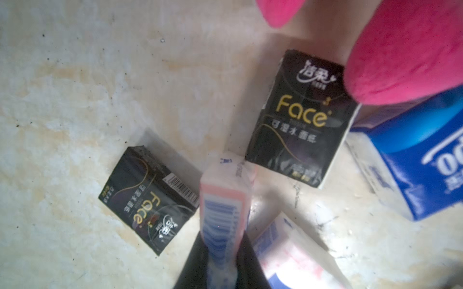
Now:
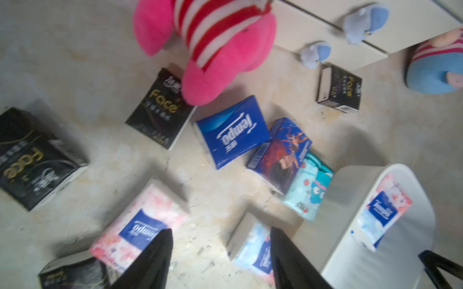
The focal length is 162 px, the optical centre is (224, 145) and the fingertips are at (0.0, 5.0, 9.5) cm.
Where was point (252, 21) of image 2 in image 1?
out of view
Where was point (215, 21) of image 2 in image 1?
out of view
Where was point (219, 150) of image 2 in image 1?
[428, 187]
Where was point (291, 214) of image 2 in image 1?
out of view
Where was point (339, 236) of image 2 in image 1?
out of view
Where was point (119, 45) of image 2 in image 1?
[217, 31]
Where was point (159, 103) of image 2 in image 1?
[294, 117]
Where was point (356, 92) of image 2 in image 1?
out of view
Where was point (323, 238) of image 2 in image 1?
out of view
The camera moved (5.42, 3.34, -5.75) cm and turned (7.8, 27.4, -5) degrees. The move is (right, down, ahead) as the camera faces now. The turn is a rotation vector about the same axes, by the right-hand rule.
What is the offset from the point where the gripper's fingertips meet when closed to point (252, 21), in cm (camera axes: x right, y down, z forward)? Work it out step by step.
Same point in image 1: out of view, so can't triangulate
Estimated depth ≈ 11.3 cm
Right of the camera ≈ 2.0 cm
Down from the camera ≈ -8.1 cm
Offset = (right, down, depth) − fingertips = (2.0, -8.1, 11.3) − (0.0, 5.0, 9.5) = (2.0, -13.1, 1.8) cm
Between the fingers? no
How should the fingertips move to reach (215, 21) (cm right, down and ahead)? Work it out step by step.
Same point in image 1: out of view, so can't triangulate
Estimated depth ≈ 10.9 cm
Right of the camera ≈ -0.6 cm
Down from the camera ≈ -7.8 cm
Offset = (right, down, depth) − fingertips = (-0.6, -7.8, 10.9) − (0.0, 5.0, 9.5) = (-0.6, -12.8, 1.4) cm
Between the fingers? no
